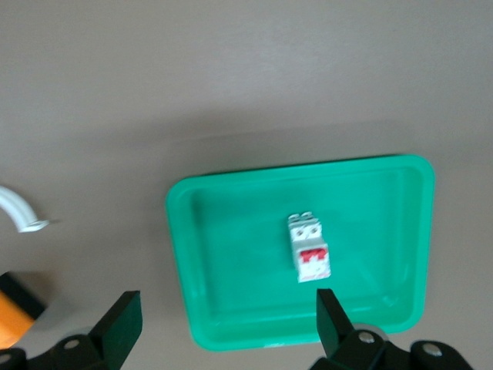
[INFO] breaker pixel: [308, 248]
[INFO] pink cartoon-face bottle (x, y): not visible
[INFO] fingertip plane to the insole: not found
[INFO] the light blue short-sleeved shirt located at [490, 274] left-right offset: not in frame
